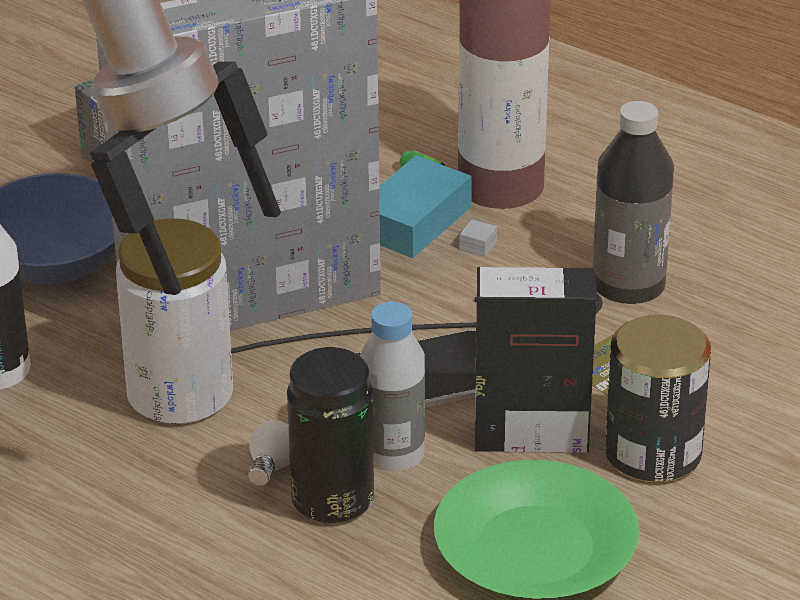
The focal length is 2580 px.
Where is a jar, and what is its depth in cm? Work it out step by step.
Position in the image: (176, 328)
Endpoints: (168, 218), (180, 423)
Apparent size = √((180 − 168)² + (423 − 218)²) = 205 px
Real size ≈ 16.0 cm
Depth = focal length × real size / apparent size = 2580 × 16.0 / 205 = 201.4 cm
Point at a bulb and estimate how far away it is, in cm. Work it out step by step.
Position in the image: (268, 451)
Endpoints: (251, 453), (288, 453)
Apparent size = 288 − 251 = 37 px
Real size ≈ 2.8 cm
Depth = focal length × real size / apparent size = 2580 × 2.8 / 37 = 195.2 cm
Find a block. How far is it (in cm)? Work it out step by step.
Position in the image: (421, 204)
Endpoints: (393, 174), (443, 230)
Apparent size = √((443 − 393)² + (230 − 174)²) = 75 px
Real size ≈ 6.6 cm
Depth = focal length × real size / apparent size = 2580 × 6.6 / 75 = 227.0 cm
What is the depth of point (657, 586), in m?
1.86
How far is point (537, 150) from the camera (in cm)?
222.2
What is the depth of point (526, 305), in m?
1.90
